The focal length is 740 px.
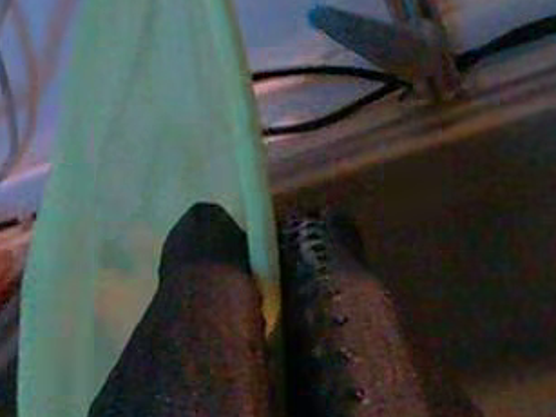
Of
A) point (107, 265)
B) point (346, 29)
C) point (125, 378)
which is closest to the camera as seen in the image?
point (125, 378)

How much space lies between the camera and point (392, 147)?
1.313ft

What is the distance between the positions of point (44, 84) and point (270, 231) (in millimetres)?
449

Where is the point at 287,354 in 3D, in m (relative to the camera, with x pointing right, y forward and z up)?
(0.001, 0.074, -0.015)

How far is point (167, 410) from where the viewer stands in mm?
61

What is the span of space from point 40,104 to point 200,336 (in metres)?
0.468

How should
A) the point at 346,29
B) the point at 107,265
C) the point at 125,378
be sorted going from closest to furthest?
the point at 125,378 < the point at 107,265 < the point at 346,29

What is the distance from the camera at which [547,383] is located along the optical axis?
410 millimetres

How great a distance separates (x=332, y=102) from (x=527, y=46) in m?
0.121

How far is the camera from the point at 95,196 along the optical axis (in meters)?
0.167

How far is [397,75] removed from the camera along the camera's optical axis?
40.4 cm

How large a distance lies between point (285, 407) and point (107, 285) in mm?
103

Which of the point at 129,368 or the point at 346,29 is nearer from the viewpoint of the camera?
the point at 129,368

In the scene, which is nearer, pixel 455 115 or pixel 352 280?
pixel 352 280

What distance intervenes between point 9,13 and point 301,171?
0.758ft

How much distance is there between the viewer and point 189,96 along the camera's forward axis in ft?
0.411

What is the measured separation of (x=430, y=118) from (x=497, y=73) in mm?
52

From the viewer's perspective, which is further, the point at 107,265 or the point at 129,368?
the point at 107,265

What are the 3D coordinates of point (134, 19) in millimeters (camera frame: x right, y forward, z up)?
(-29, 142, 38)

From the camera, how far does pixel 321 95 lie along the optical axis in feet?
1.521

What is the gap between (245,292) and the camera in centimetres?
7.4

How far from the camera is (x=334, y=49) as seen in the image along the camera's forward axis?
455 millimetres

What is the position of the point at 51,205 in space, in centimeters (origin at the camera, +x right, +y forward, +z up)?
(-5.9, 18.2, 0.1)
